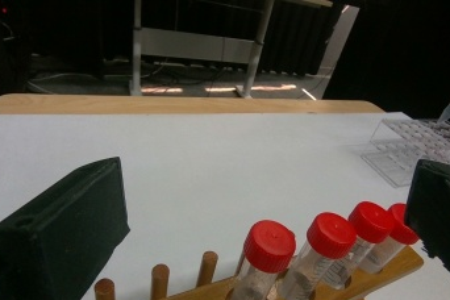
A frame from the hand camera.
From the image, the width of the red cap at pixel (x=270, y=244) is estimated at 20 millimetres.
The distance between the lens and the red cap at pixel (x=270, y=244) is 118 millimetres.
